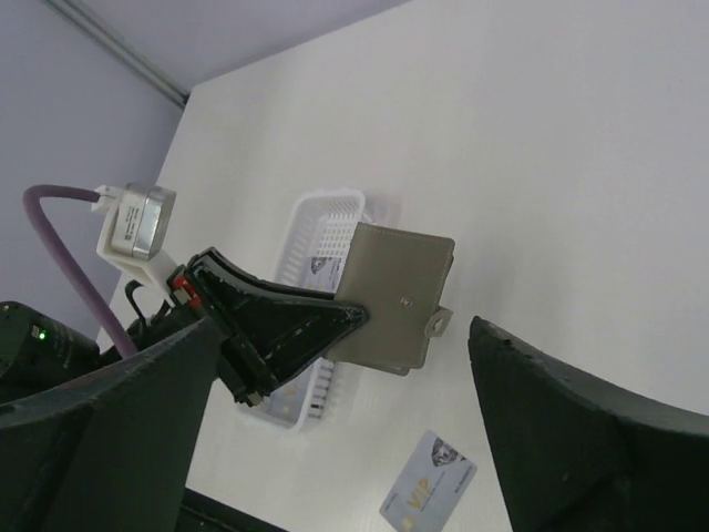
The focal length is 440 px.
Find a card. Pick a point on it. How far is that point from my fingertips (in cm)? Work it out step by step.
Where the fingertips would meet: at (343, 328), depth: about 14.9 cm
Card: at (434, 479), depth: about 36.9 cm
Ahead = object depth - fingertip depth = 36.9 - 14.9 = 22.0 cm
Right of the fingertips: about 7.2 cm
Down from the fingertips: about 15.9 cm
Straight-line distance = sqrt(ahead^2 + right^2 + down^2) = sqrt(22.0^2 + 7.2^2 + 15.9^2) = 28.1 cm
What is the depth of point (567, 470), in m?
0.08
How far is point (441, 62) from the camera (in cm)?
55.3
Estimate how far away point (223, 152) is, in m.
0.75
